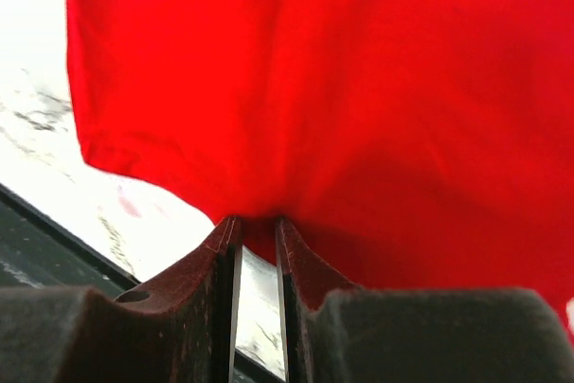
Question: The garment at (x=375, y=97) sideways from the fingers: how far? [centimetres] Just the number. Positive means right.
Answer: +3.7

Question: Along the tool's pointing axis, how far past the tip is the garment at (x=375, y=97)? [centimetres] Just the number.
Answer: 1.1

